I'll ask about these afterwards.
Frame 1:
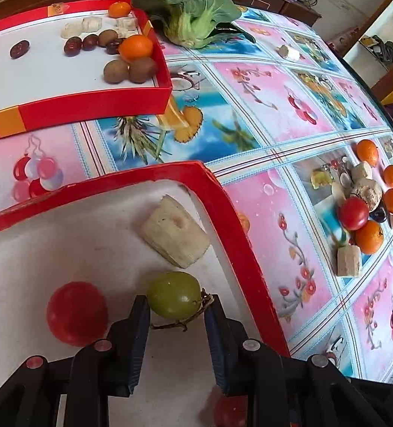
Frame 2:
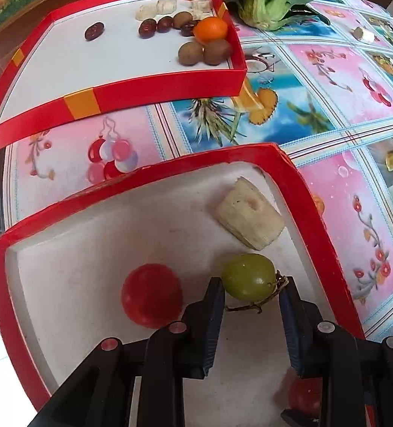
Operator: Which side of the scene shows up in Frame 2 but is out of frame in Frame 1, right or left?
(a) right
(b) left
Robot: b
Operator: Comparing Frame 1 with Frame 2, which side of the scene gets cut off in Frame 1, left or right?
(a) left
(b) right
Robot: a
